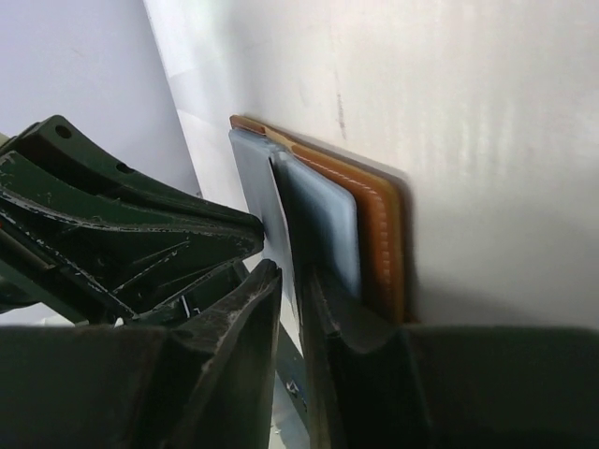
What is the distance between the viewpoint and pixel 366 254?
107 mm

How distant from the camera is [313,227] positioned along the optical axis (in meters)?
0.133

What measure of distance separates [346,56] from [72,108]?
671 mm

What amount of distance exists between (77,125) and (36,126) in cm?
52.9

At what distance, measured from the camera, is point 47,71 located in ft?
1.922

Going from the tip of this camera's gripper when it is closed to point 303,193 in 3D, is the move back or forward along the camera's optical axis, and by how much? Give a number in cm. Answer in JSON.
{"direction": "back", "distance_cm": 1.9}

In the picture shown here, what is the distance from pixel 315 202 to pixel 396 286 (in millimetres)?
39

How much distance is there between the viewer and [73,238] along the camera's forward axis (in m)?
0.172

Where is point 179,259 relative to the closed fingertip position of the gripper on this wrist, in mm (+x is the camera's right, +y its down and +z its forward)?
(-58, 1, 40)

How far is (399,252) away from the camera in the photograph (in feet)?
0.312

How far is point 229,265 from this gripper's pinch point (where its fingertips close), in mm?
58

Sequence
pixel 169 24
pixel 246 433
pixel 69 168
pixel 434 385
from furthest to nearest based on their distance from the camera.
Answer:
pixel 169 24 → pixel 69 168 → pixel 246 433 → pixel 434 385

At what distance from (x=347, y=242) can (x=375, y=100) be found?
0.040 meters

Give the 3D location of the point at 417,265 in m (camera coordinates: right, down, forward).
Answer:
(0.030, 0.011, 0.091)

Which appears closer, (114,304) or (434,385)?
(434,385)

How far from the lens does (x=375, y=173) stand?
0.316 ft

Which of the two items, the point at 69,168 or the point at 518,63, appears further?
the point at 69,168

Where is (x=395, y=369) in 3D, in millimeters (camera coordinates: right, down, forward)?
(10, 15, 37)

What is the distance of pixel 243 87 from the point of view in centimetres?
19.0

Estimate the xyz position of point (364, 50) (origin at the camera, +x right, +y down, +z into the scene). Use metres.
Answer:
(0.015, -0.039, 0.084)

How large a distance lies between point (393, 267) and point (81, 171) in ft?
0.516

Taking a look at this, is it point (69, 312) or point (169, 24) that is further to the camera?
point (169, 24)

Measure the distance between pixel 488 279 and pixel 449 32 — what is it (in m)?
0.045

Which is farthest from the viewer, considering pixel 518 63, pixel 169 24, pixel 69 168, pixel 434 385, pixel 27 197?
pixel 169 24

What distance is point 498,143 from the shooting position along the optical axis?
5.9 centimetres

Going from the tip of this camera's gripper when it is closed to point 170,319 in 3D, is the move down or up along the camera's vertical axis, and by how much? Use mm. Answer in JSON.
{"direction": "down", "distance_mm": 100}

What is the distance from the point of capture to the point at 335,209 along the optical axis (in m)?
0.108
